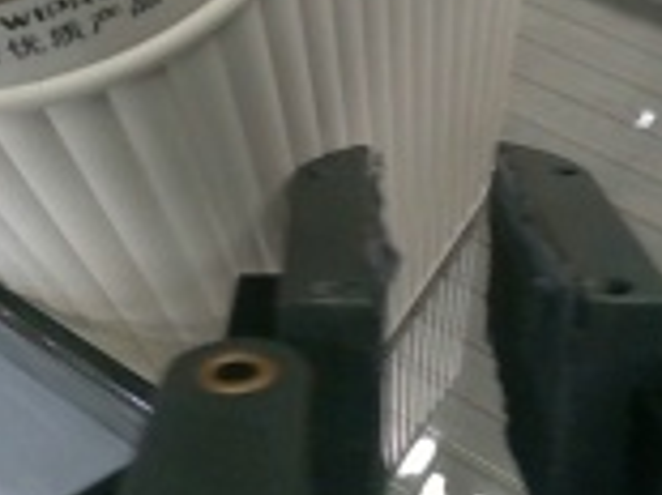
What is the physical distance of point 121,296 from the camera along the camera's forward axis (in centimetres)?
8.8

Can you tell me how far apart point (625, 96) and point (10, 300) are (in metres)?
0.147

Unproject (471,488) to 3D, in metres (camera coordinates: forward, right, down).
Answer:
(0.170, 0.025, 0.043)

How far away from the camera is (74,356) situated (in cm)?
9.5

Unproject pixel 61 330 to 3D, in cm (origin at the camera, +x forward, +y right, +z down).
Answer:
(9.7, -2.8, 0.8)

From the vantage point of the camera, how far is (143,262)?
0.083 meters

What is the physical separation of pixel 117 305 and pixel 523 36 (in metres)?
0.148

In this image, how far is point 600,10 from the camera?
212 mm

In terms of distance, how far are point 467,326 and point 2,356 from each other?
9.2 cm

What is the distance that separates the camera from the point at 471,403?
176 mm

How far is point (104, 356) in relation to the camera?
94 mm

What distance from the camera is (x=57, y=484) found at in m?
0.175

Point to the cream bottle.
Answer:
(155, 87)

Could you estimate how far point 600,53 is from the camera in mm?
207
